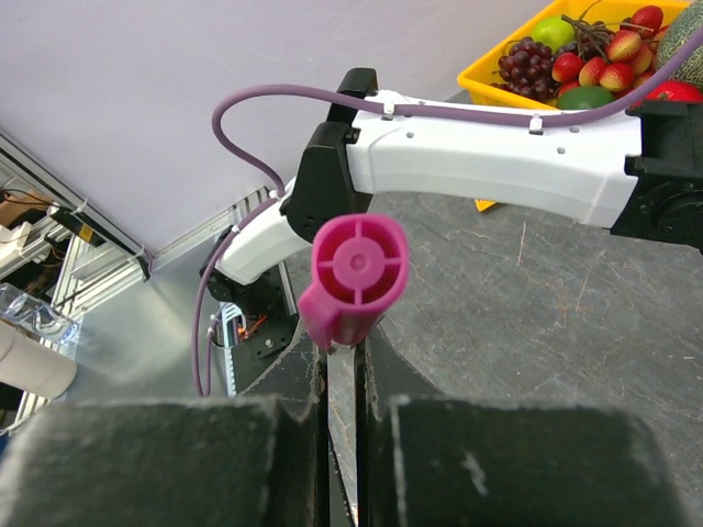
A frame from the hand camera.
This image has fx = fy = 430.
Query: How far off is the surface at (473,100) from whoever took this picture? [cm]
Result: ~72.1 centimeters
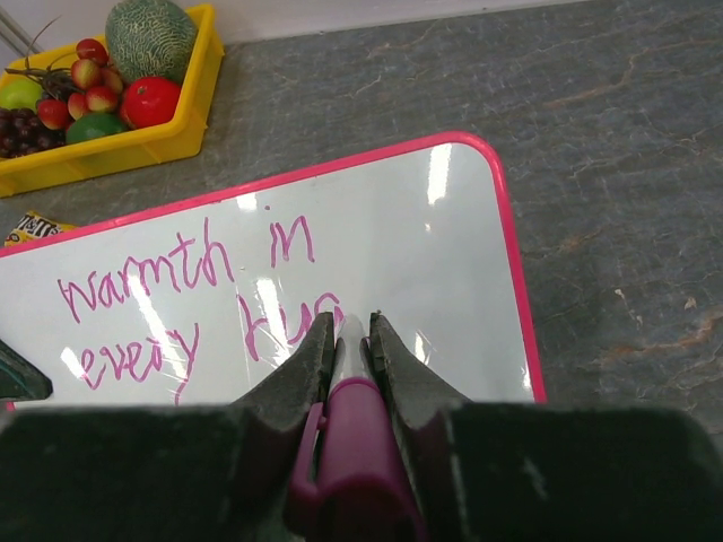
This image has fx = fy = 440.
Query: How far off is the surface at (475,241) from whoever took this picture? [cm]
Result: ~23.2 centimeters
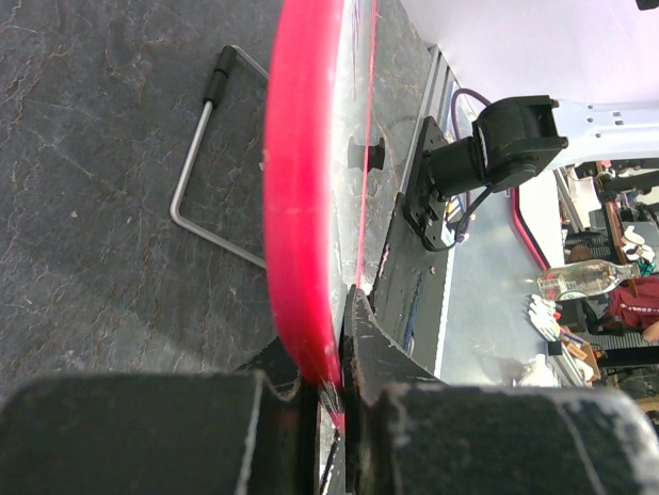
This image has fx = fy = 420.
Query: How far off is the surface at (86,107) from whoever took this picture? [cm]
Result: ~21.7 centimeters
